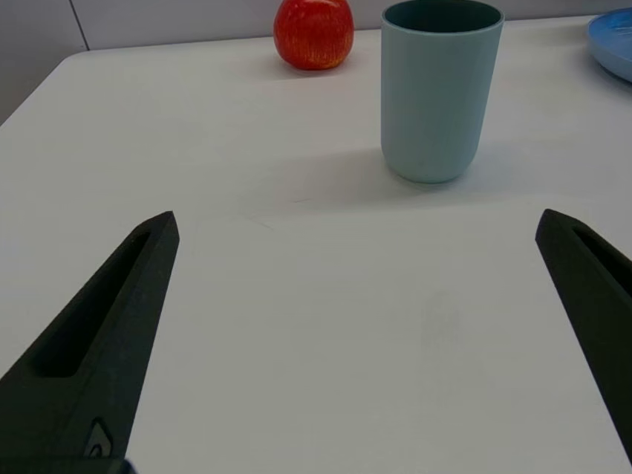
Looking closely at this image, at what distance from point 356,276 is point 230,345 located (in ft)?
0.260

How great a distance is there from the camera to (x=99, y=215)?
33.4 cm

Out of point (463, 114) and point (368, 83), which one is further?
point (368, 83)

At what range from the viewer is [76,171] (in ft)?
1.249

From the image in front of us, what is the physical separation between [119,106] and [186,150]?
12.5 cm

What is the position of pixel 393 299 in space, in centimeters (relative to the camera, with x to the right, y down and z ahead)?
(4.2, 3.3, 25.6)

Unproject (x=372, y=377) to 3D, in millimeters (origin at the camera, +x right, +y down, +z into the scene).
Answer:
(26, 65, 220)

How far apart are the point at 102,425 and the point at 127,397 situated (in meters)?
0.011

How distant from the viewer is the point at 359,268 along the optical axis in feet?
0.904

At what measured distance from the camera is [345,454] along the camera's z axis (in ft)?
0.634

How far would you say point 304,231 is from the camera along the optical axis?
12.02 inches

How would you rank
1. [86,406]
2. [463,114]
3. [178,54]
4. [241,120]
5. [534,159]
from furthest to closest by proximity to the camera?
[178,54]
[241,120]
[534,159]
[463,114]
[86,406]

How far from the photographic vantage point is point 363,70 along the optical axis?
0.505 meters

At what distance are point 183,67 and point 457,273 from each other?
0.412 metres

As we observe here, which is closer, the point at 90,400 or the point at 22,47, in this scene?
the point at 90,400

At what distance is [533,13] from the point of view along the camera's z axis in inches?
23.13

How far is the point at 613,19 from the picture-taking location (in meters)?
0.508

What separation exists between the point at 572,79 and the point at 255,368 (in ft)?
1.355

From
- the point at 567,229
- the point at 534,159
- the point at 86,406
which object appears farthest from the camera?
the point at 534,159

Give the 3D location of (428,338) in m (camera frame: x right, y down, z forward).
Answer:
(0.056, 0.050, 0.235)

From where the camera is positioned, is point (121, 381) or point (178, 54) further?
point (178, 54)

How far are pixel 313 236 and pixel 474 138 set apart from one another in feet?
0.417

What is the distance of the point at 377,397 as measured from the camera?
212 millimetres
